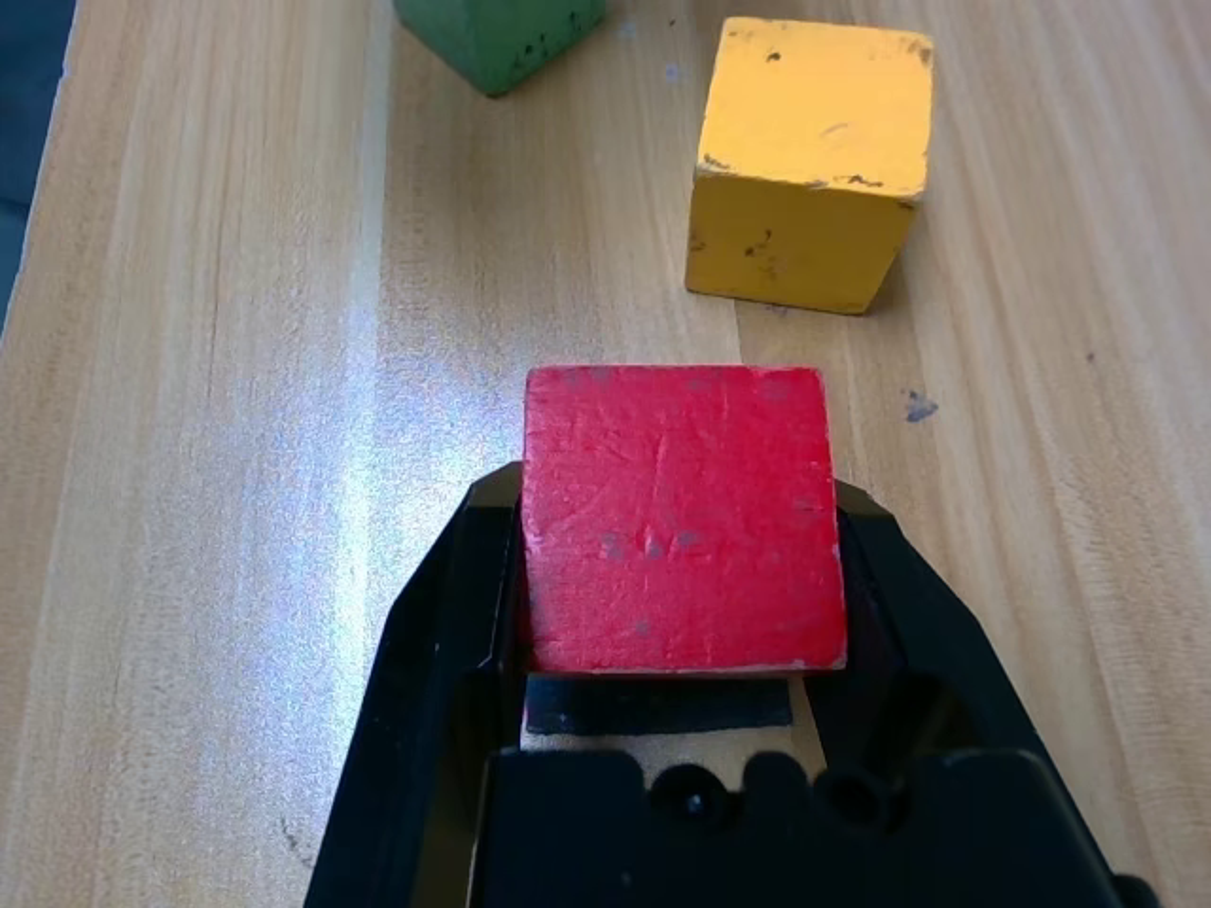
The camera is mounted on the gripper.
For a 0.09m opening, is the red block at (678, 500) narrow enough? (yes/no)
yes
What distance separates the red block at (678, 500) from the camera (m)? Roughly is fine. Reply in plain English.
Maybe 0.10m.
Tell me the distance from the viewpoint to the green block at (494, 38). Give it in m. Roughly is fine. Reply in plain English.
Around 0.17m.
